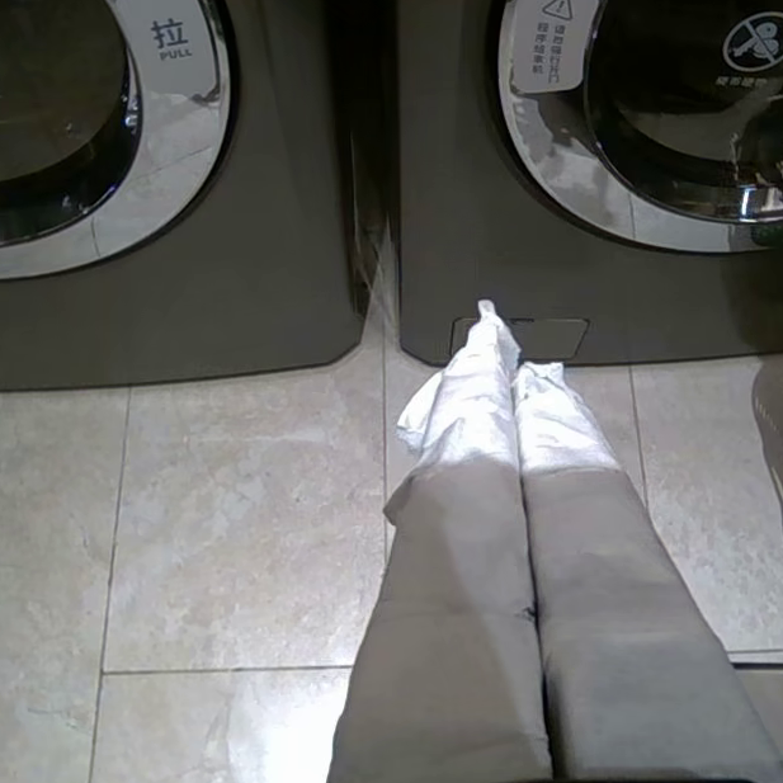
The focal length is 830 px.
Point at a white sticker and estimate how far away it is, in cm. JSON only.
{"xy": [553, 9], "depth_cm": 57.3}
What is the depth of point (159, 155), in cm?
68.2
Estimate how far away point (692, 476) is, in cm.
109.5
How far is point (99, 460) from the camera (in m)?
1.08
